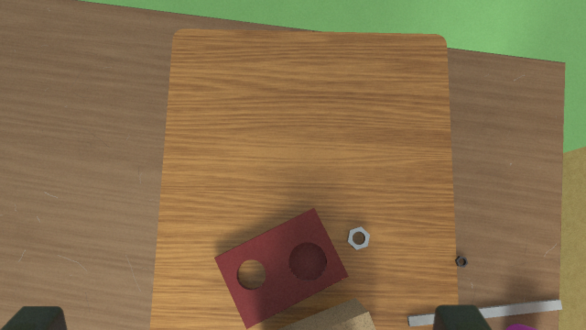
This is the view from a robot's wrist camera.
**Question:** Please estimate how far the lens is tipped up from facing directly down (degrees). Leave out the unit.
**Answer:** 10

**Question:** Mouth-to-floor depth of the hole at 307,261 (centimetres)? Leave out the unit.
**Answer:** 1

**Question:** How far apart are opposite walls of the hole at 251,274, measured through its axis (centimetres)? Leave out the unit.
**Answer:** 3

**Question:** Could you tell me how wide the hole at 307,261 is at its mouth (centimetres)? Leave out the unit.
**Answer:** 4

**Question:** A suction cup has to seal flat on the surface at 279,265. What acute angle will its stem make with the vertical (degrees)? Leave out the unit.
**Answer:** 0

